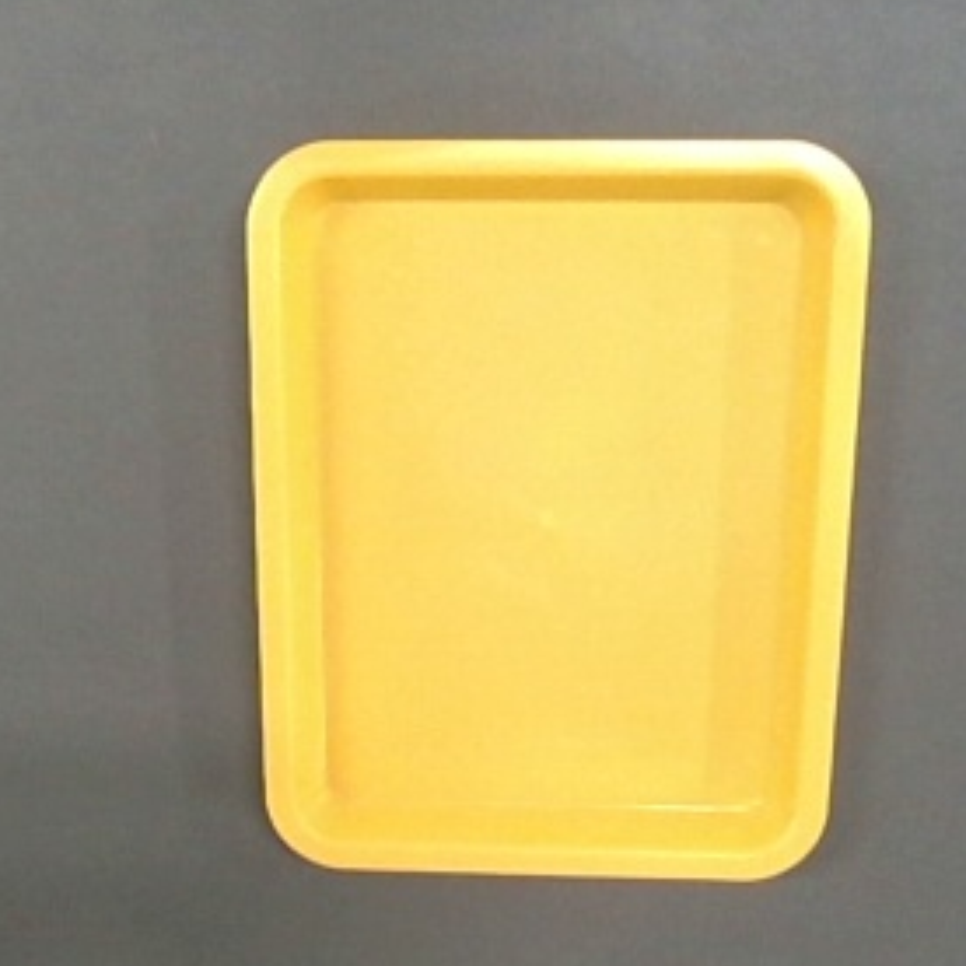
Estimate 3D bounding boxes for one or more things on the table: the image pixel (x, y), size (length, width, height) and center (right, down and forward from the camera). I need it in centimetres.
1. yellow plastic tray: [554, 442]; [33.2, 26.3, 2.9]; [3.1, 2.0, 62.6] cm

